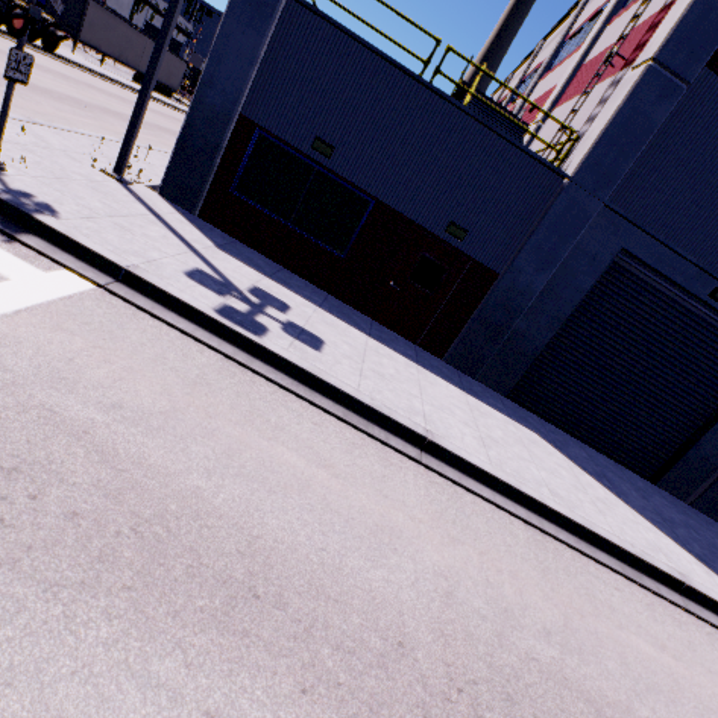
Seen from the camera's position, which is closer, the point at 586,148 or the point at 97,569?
the point at 97,569

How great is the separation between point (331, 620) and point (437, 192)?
392 inches

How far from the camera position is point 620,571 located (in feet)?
24.1

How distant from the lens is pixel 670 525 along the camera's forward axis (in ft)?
34.0

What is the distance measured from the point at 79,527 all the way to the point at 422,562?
10.7 ft

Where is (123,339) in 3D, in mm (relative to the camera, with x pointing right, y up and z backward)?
(-2779, 209, -5703)

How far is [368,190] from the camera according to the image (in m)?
11.6

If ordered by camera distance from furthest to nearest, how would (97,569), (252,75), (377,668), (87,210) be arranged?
(252,75), (87,210), (377,668), (97,569)

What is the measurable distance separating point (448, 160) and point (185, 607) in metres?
10.7

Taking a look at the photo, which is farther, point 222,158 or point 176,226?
point 222,158

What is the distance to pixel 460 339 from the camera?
12249 mm

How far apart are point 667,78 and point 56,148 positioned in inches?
497

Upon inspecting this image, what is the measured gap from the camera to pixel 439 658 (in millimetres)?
3909

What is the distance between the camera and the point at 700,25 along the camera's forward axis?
10146 mm

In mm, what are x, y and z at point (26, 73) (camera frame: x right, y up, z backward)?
(-4758, 4035, -7194)

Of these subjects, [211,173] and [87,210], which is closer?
[87,210]

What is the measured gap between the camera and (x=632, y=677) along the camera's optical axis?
513 cm

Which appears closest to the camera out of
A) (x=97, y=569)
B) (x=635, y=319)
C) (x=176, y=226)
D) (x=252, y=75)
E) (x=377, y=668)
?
(x=97, y=569)

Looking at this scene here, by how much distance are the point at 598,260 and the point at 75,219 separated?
35.4ft

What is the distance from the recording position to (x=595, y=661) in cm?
505

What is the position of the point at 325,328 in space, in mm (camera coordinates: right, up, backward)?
(-661, 546, -9462)

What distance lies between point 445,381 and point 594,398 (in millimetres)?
4937

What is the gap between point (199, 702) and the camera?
2.64 meters
